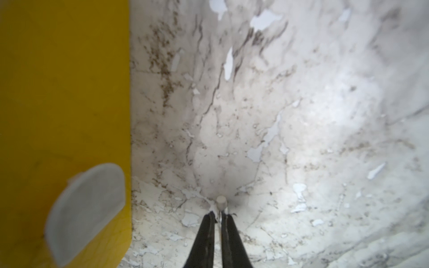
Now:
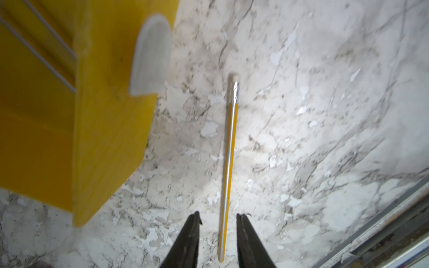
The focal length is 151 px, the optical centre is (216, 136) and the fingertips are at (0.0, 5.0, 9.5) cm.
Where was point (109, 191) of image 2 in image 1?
out of view
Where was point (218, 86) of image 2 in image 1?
[191, 182]
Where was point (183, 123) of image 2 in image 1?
[162, 213]
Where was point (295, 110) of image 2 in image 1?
[289, 207]
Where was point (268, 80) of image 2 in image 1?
[248, 176]
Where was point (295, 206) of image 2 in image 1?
out of view
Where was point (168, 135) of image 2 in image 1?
[150, 222]
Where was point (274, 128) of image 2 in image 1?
[265, 224]
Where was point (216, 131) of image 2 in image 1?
[198, 222]
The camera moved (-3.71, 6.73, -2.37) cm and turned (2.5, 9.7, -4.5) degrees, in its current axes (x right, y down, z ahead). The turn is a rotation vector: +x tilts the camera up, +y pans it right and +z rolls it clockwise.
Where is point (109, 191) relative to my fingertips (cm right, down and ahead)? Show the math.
Match in image 1: out of view, so can't triangulate
Depth: about 9.9 cm
Right of the camera: about -7.1 cm
Down from the camera: about 3.4 cm
From the fingertips = (right, down, depth) - fingertips = (-7.1, 3.4, 9.9) - (0.0, 5.0, 9.5) = (-7.1, -1.6, 0.4) cm
Would the fingertips close on that exact spot? no
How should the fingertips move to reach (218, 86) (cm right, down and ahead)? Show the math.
Match in image 1: (191, 182)
Lens distortion: small
With the camera's turn undone = (191, 182) rotated by (-2.5, -9.7, 4.5) degrees = (159, 188)
Shift in y = 188 - 86 = 102 px
Pixels from centre = 188 - 136 = 52 px
Depth = (focal length * move down - pixels from centre * move ahead) / shift = (151 * 6.73 - 52 * (-2.37)) / 102 = (1016.23 - (-123.24)) / 102 = 1139.47 / 102 = 11.2 cm
Right of the camera: about 0.2 cm
Down from the camera: about -3.5 cm
From the fingertips = (right, down, depth) - fingertips = (0.2, -3.5, 11.2) - (0.0, 5.0, 9.5) = (0.2, -8.5, 1.7) cm
Would the fingertips close on that exact spot? no
